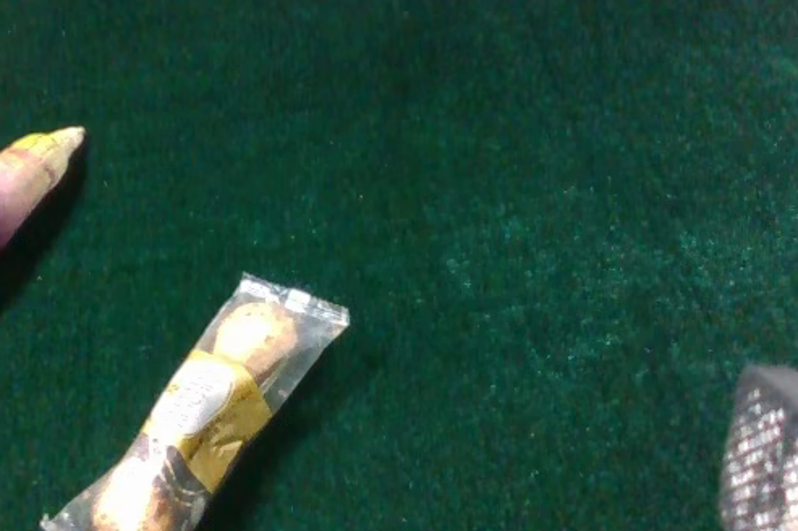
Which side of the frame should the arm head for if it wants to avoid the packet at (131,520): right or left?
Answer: right
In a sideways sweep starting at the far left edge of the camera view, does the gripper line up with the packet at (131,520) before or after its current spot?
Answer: before
